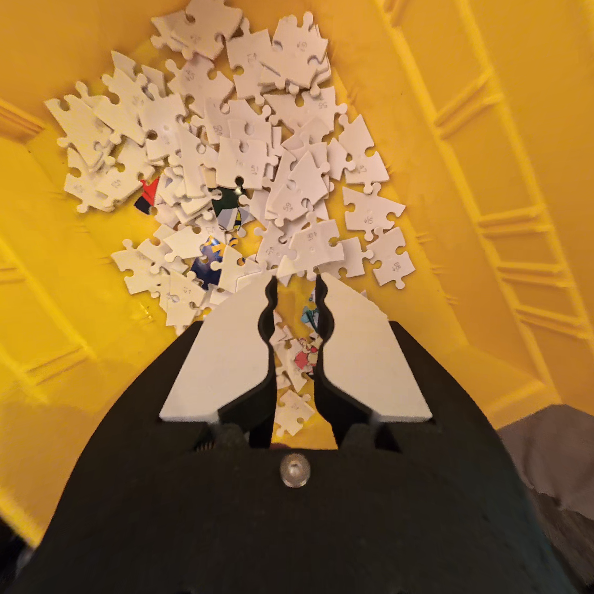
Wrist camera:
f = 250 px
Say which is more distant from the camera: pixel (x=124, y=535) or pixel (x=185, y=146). Pixel (x=185, y=146)
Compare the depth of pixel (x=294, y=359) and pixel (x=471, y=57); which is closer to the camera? Pixel (x=471, y=57)
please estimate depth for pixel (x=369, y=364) 7.6cm
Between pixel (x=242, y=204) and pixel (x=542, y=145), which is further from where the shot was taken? Pixel (x=242, y=204)
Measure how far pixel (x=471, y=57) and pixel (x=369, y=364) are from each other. 10.3cm
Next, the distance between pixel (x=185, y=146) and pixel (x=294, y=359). 14.9cm
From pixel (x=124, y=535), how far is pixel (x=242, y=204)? 14.8cm
